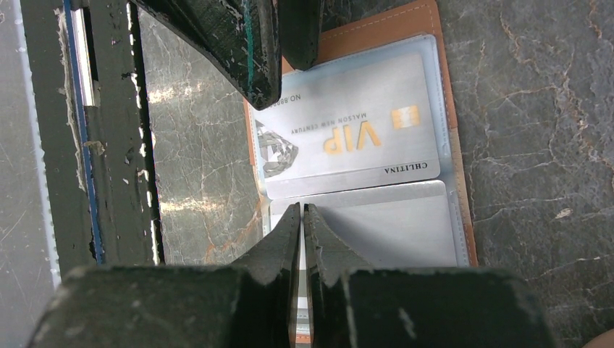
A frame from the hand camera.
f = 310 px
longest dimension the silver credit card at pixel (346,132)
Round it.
8 centimeters
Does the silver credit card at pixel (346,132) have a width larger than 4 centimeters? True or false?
true
